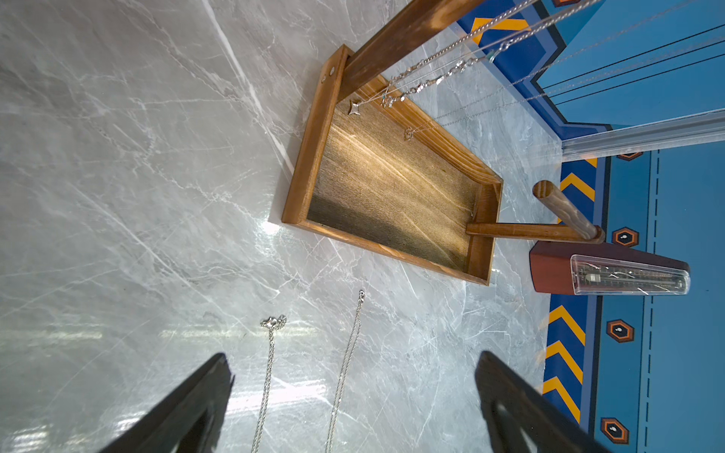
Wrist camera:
Tell me how far the end effector's fingertips are from the wooden jewelry stand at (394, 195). I need it in m. A rough figure will do. Digits only.
0.22
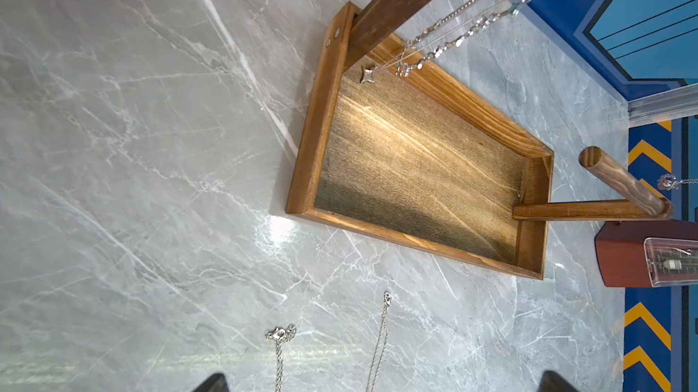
Tell me how far the end effector's fingertips are from the wooden jewelry stand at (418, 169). I need it in m. A rough figure will do. Digits only.
0.23
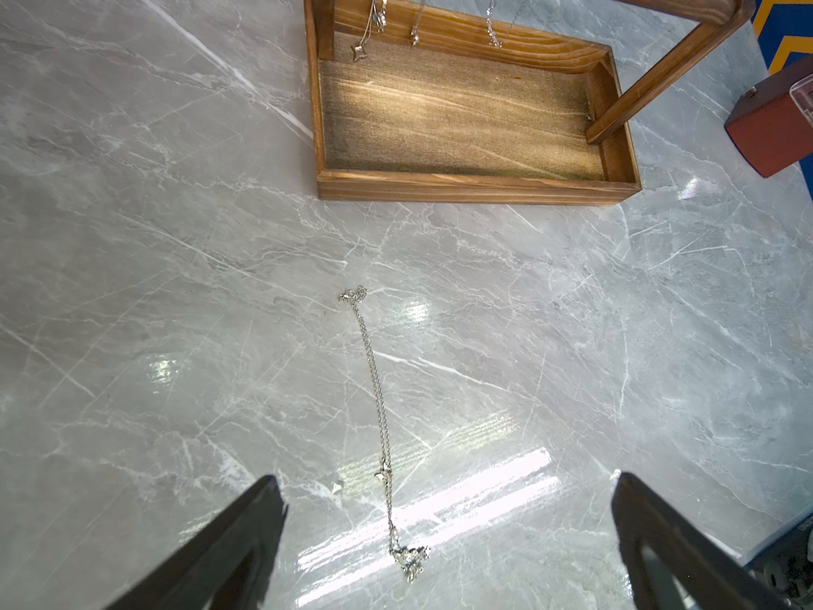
Tell me how far the end effector's fingertips are from the jewelry display stand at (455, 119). I need it in m. A rough figure will do. Digits only.
0.31
